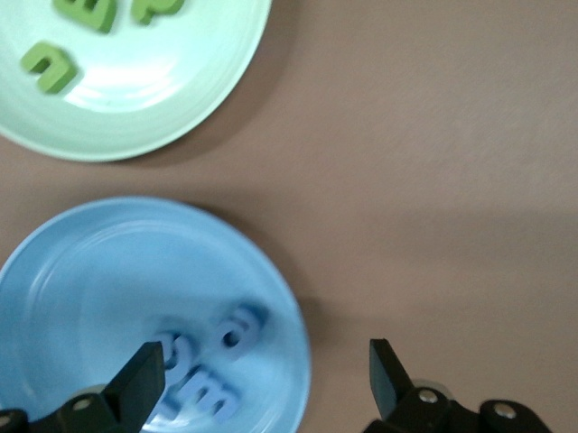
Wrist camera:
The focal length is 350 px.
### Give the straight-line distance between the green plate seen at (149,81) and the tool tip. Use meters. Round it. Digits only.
0.16

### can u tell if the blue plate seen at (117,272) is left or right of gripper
left

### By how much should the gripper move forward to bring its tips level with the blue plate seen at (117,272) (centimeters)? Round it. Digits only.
6

